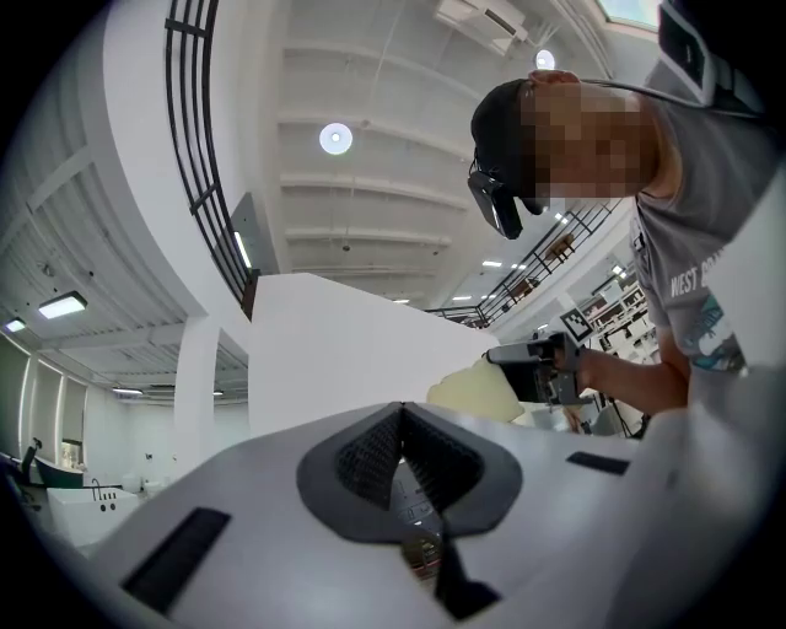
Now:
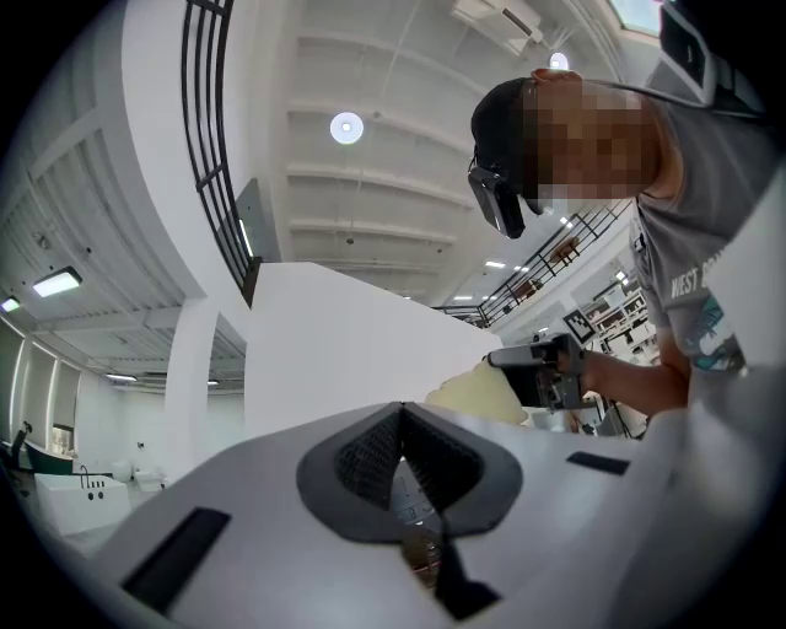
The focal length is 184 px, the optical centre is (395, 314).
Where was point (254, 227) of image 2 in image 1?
[251, 239]
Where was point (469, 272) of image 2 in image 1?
[466, 272]
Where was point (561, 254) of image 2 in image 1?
[557, 252]
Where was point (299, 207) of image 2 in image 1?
[294, 216]
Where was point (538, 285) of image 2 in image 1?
[535, 283]
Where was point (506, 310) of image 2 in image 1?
[505, 308]
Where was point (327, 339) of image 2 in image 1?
[325, 348]
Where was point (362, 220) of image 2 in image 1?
[357, 227]
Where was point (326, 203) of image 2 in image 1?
[320, 212]
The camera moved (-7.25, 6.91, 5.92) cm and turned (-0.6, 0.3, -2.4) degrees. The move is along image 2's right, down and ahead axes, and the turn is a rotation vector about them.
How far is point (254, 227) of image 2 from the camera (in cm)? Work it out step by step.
Match in image 1: (251, 239)
Lens distortion: too large to triangulate
Depth by eye: about 413.4 cm
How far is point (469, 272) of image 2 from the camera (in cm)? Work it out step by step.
Match in image 1: (466, 272)
Lens distortion: small
With the camera's turn undone = (466, 272) rotated by (0.6, -0.3, 2.4) degrees = (467, 273)
Parallax in x = 467 - 469 = -2 px, too small to triangulate
Depth by eye: about 745.1 cm
